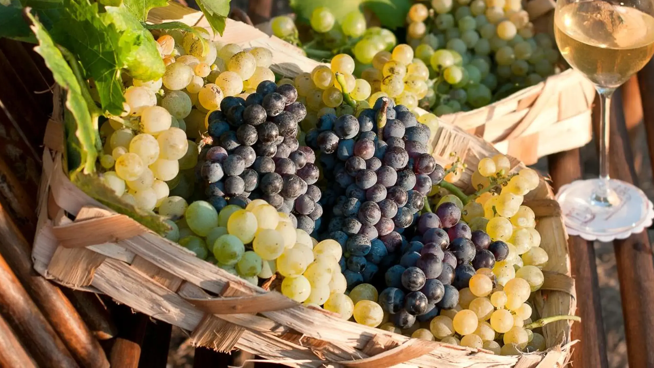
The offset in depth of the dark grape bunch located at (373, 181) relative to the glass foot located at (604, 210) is -6.0 inches.
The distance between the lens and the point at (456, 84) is 34.0 inches.
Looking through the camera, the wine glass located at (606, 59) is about 29.6 inches away.
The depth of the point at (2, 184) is 26.1 inches.
